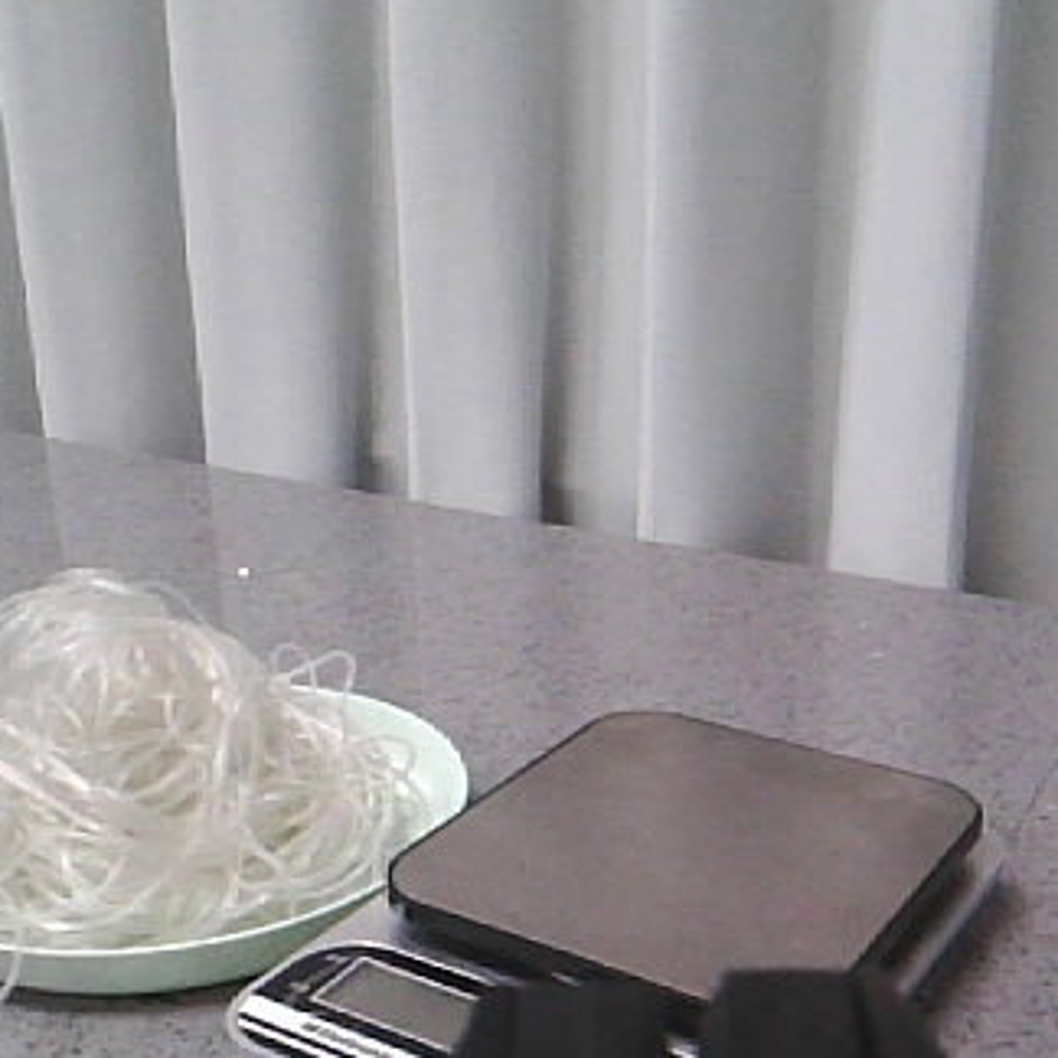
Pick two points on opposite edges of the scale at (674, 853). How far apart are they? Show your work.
Physical size ≈ 22.3 cm
Edges: (240, 997), (975, 800)
Apparent size = √((975 - 240)² + (997 - 800)²) = 761 px
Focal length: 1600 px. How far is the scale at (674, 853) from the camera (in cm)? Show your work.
Depth = focal length × physical size / apparent size = 1600 × 22.3 / 761 = 46.9 cm
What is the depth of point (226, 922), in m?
0.458
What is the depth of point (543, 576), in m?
0.782
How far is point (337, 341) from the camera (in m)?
0.934
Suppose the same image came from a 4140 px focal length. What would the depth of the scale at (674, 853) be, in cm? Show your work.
Depth = focal length × physical size / apparent size = 4140 × 22.3 / 761 = 121.3 cm
